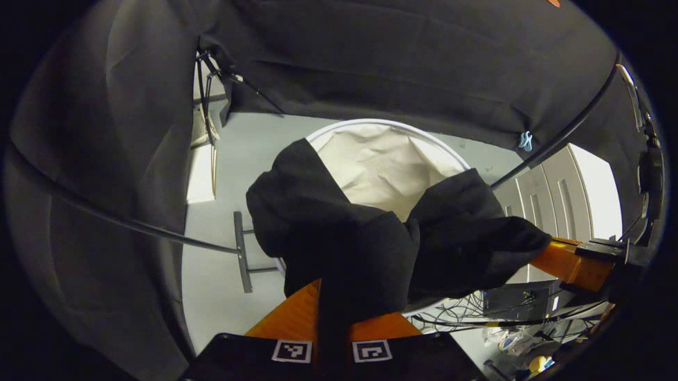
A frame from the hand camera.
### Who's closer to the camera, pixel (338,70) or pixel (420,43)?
Pixel (420,43).

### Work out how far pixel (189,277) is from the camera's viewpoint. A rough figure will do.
678 mm.

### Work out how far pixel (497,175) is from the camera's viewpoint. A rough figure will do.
949 mm.

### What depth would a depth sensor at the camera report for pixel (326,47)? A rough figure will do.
625 mm.

